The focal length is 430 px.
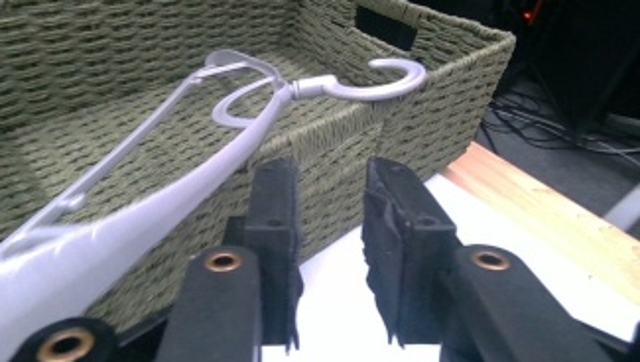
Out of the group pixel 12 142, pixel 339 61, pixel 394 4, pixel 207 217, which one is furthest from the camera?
pixel 339 61

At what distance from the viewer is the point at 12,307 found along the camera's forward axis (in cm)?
9.7

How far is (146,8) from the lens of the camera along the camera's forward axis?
1.238 ft

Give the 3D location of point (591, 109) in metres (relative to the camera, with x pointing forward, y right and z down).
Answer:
(1.457, 0.893, -0.238)

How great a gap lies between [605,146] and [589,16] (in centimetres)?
53.1

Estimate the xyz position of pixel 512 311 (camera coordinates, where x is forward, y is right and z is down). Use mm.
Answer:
(61, 26, 18)

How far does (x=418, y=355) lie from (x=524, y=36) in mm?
1814

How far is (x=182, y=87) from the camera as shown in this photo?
16.66 inches

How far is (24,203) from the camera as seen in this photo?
1.011 ft

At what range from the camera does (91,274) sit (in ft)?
0.336

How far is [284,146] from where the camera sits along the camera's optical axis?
217 mm

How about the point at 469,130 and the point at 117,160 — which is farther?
the point at 469,130

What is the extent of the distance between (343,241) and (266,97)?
195 millimetres

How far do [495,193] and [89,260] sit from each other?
1.265ft

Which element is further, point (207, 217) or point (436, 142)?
point (436, 142)

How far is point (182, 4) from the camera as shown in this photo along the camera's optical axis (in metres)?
0.399

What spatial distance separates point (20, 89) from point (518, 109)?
5.995 ft

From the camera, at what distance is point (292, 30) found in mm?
521

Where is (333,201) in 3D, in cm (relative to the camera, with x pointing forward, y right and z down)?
(28.6, 0.9, 1.4)

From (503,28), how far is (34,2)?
5.480ft

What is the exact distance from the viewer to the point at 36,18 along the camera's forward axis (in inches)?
12.54

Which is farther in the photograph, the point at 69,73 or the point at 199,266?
the point at 69,73

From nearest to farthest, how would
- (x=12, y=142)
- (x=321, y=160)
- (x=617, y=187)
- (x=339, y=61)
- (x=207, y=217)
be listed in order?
1. (x=207, y=217)
2. (x=321, y=160)
3. (x=12, y=142)
4. (x=339, y=61)
5. (x=617, y=187)
